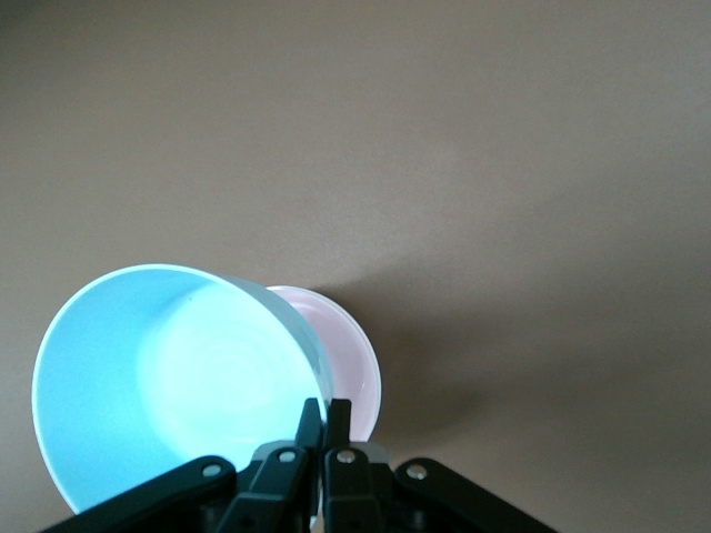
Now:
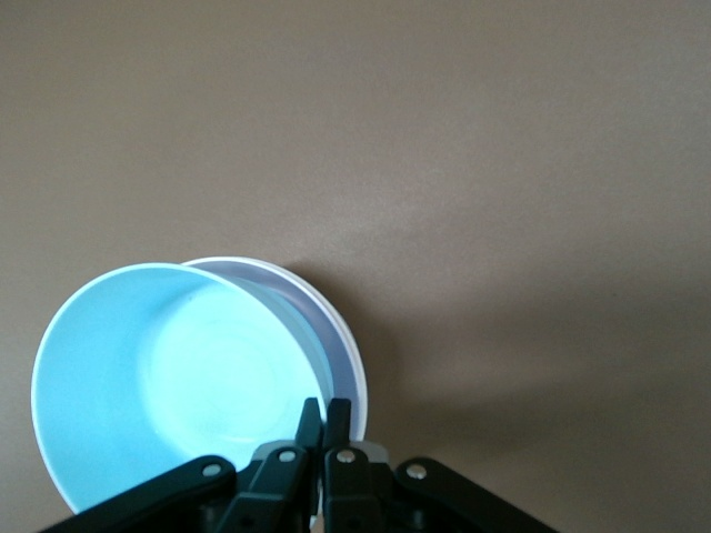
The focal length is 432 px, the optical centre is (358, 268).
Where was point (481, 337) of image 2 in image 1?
[456, 331]
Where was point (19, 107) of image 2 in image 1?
[94, 159]
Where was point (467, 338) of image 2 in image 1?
[446, 332]
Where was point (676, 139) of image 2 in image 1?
[592, 185]
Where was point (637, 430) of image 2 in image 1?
[568, 395]
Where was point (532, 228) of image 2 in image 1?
[492, 251]
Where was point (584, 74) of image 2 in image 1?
[527, 138]
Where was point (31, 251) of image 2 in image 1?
[107, 273]
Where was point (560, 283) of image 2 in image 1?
[512, 291]
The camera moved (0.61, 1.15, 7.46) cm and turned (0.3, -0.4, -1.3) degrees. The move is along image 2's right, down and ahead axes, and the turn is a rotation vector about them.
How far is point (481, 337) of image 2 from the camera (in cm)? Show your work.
Match in image 1: (456, 331)
Lens distortion: small
With the camera's turn undone = (456, 331) rotated by (-0.3, 0.4, 1.3) degrees = (458, 336)
Shift in x = 458 - 481 = -23 px
Pixels from centre = 458 - 358 = 100 px
Depth = (focal length × move right - pixels from centre × move ahead) / shift = (432 × 0.61 - 100 × 7.46) / (-23) = (263.52 - 746) / (-23) = -482.48 / (-23) = 21.0 cm
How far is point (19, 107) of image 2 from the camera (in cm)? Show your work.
Match in image 1: (94, 159)
Lens distortion: small
With the camera's turn undone = (94, 159) rotated by (-0.3, 0.4, 1.3) degrees = (101, 156)
Shift in x = 101 - 19 = 82 px
Pixels from centre = 101 - 358 = -257 px
Depth = (focal length × move right - pixels from centre × move ahead) / shift = (432 × 0.61 - (-257) × 7.46) / 82 = (263.52 - (-1917.22)) / 82 = 2180.74 / 82 = 26.6 cm
